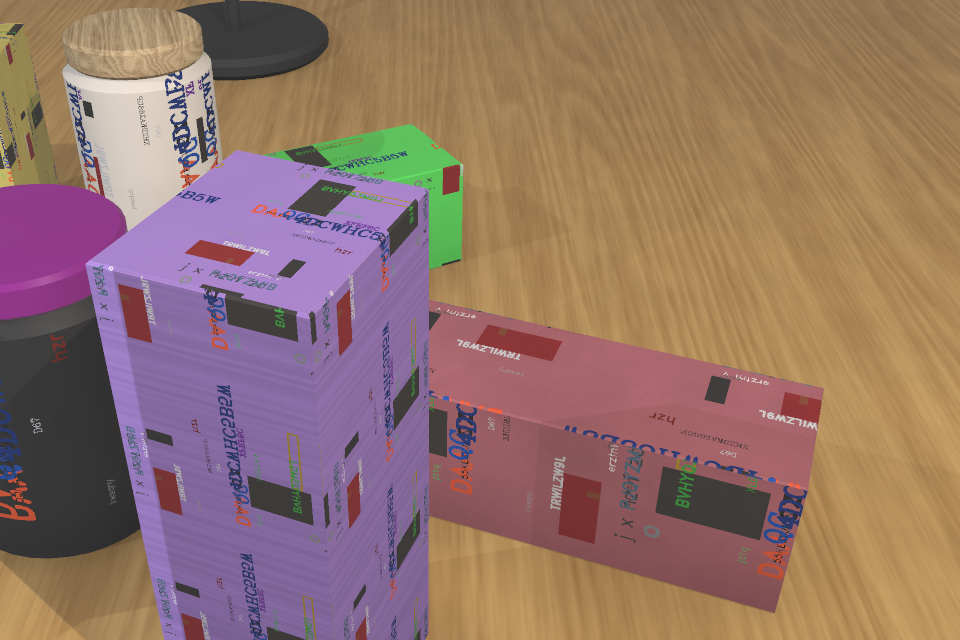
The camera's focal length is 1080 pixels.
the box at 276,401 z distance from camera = 28cm
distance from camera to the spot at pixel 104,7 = 104cm
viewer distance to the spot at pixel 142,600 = 44cm
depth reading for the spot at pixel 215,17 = 97cm
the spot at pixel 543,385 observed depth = 45cm
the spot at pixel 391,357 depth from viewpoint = 32cm
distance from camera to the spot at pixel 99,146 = 55cm
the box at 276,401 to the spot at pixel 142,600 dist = 20cm
